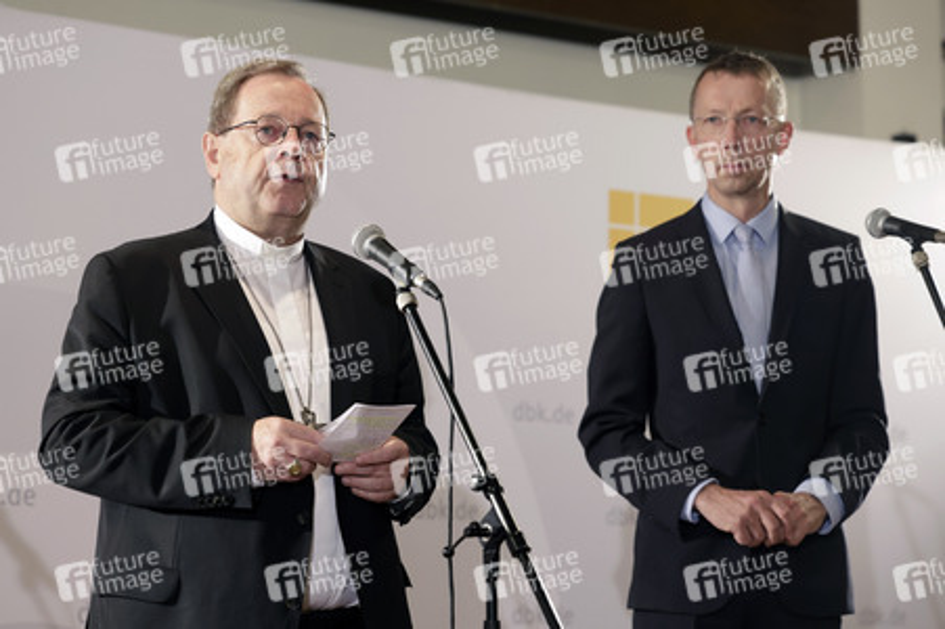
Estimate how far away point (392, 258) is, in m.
2.764
